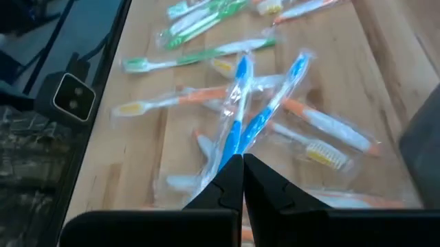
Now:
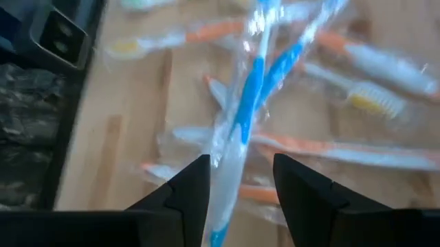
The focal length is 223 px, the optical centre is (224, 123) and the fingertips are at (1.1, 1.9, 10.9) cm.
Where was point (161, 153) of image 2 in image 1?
[156, 197]
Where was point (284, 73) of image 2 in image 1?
[257, 131]
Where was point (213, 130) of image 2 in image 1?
[200, 179]
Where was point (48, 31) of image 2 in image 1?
[62, 92]
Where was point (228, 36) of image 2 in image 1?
[214, 100]
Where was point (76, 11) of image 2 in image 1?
[86, 73]
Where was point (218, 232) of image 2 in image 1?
out of view
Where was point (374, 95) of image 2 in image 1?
[324, 150]
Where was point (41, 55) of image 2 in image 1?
[56, 113]
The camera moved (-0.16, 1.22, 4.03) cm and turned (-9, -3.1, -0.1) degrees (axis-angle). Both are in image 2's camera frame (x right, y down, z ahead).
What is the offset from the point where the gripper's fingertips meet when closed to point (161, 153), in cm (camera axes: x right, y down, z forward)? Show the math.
In image 1: (156, 197)
Lens distortion: small
Corrected for the turn = (156, 197) rotated by (9, 3.1, 0.1) degrees = (171, 159)
Disparity in x = 171 - 161 = 10 px
Pixels from centre = 171 - 224 = -53 px
Depth = (focal length * move right - pixels from centre * move ahead) / disparity = (223 * (-0.16) - (-53) * 4.03) / 10 = (-35.68 - (-213.59)) / 10 = 177.91 / 10 = 17.8 cm
Right of the camera = (x - centre x) * depth / focal length = (161 - 224) * 17.8 / 223 = -5.0 cm
Down from the camera = (y - centre y) * depth / focal length = (153 - 123) * 17.8 / 223 = 2.4 cm
Offset = (right, down, depth) - fingertips = (-5.0, 2.4, 17.8) - (1.1, 1.9, 10.9) = (-6.1, 0.5, 6.9) cm
Between the fingers? no
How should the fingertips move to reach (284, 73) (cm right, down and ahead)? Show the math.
In image 1: (257, 131)
Lens distortion: small
Corrected for the turn = (257, 131) rotated by (9, 3.1, 0.1) degrees = (270, 96)
Disparity in y = 96 - 73 = 23 px
Pixels from centre = 96 - 123 = -27 px
Depth = (focal length * move down - pixels from centre * move ahead) / disparity = (223 * 1.22 - (-27) * 4.03) / 23 = (272.06 - (-108.81)) / 23 = 380.87 / 23 = 16.6 cm
Right of the camera: about 4.6 cm
Down from the camera: about -3.8 cm
Offset = (right, down, depth) - fingertips = (4.6, -3.8, 16.6) - (1.1, 1.9, 10.9) = (3.5, -5.7, 5.7) cm
Between the fingers? no
